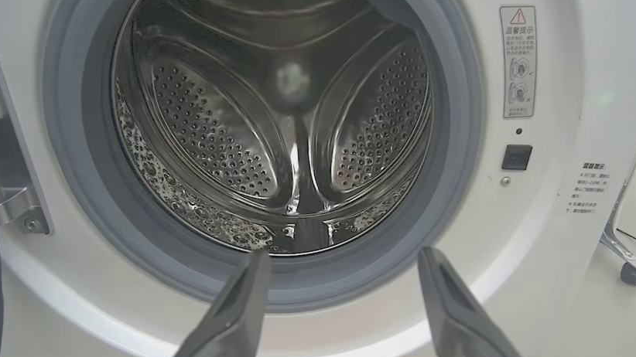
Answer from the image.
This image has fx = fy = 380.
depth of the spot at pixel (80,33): 25.8 centimeters
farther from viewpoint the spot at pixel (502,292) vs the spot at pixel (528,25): the spot at pixel (502,292)
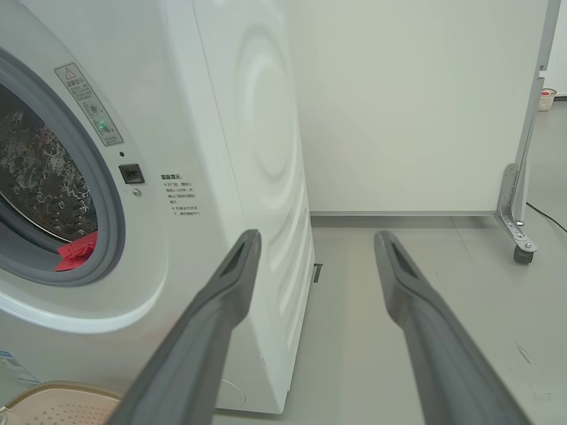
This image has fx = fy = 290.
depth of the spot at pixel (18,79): 29.2 centimeters
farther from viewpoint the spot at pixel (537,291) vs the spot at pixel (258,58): the spot at pixel (537,291)
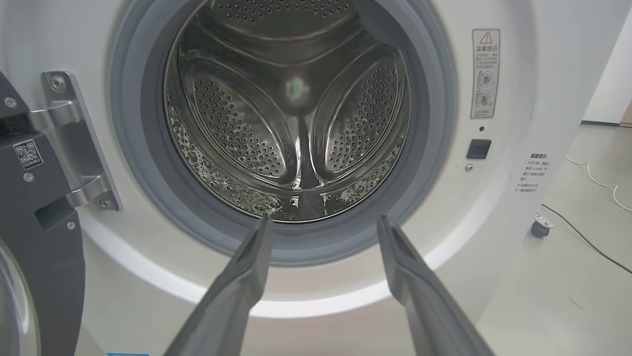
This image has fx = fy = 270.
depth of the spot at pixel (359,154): 62.8 centimeters
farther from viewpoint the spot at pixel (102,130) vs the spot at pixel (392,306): the spot at pixel (392,306)
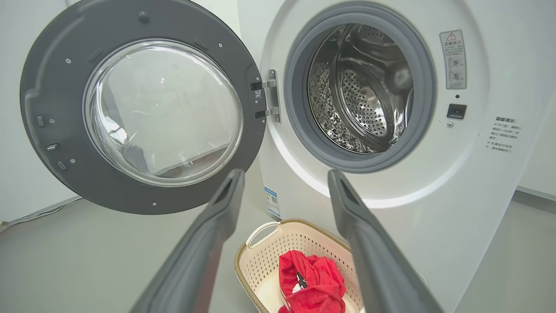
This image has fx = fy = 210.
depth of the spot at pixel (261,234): 57.3 centimeters
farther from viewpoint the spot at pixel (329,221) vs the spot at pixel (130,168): the spot at pixel (329,221)
